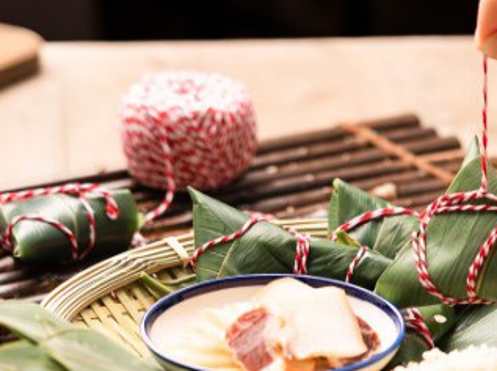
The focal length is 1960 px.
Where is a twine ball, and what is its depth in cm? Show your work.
Position in the image: (187, 130)
Opposite edges: (123, 127), (256, 132)
Apparent size = √((256 − 123)² + (132 − 127)²) = 133 px
Actual size ≈ 7.7 cm
Distance = focal length × actual size ÷ apparent size = 1960 × 7.7 ÷ 133 = 113.5 cm
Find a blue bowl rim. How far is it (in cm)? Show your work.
Position in the image: (264, 280)
Opposite edges: (141, 321), (405, 324)
Apparent size = √((405 − 141)² + (324 − 321)²) = 264 px
Actual size ≈ 11.8 cm
Distance = focal length × actual size ÷ apparent size = 1960 × 11.8 ÷ 264 = 87.6 cm
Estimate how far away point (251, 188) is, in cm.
117.5
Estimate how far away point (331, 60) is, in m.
1.440
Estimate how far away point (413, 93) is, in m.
1.373
